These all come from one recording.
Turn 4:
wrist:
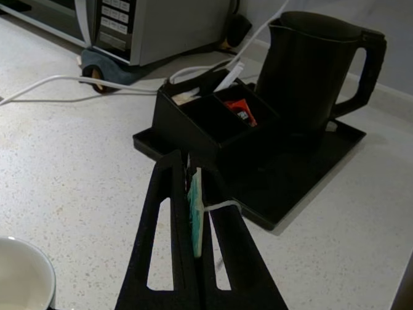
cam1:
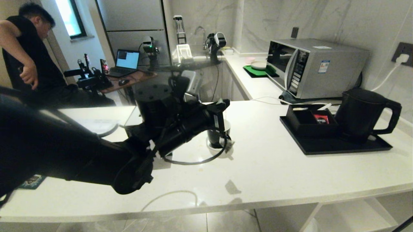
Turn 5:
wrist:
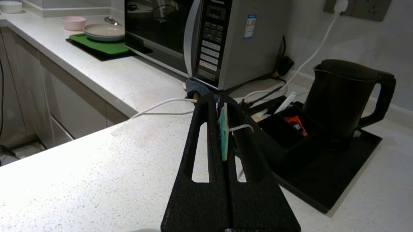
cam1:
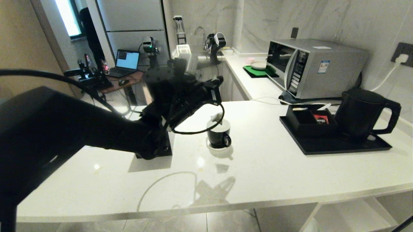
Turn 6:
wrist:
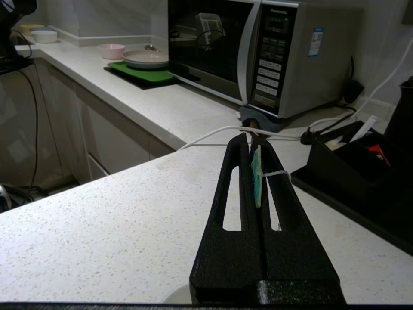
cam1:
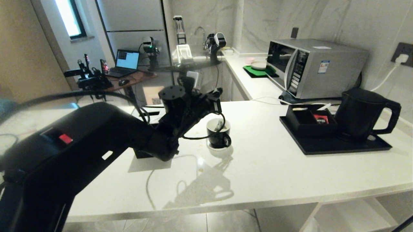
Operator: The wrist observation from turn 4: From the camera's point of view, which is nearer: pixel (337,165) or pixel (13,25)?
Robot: Pixel (337,165).
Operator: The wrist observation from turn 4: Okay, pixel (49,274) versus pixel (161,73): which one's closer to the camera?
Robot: Pixel (49,274).
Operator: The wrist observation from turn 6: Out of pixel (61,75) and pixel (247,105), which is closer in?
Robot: Pixel (247,105).
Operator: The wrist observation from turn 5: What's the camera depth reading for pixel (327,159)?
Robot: About 59.3 cm.
